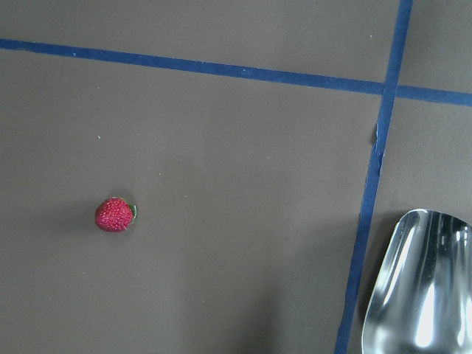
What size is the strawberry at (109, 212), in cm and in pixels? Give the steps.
Physical size ≈ 3.0 cm
Edges: (98, 207), (130, 223)
Apparent size = √((130 - 98)² + (223 - 207)²) = 36 px
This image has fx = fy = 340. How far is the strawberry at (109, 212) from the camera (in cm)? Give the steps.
Depth = focal length × physical size / apparent size = 340 × 3.0 / 36 = 28.3 cm
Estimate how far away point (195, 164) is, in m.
0.309
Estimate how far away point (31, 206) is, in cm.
33.7
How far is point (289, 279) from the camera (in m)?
0.300
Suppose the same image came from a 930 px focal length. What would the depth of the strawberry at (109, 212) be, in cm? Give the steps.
Depth = focal length × physical size / apparent size = 930 × 3.0 / 36 = 77.5 cm
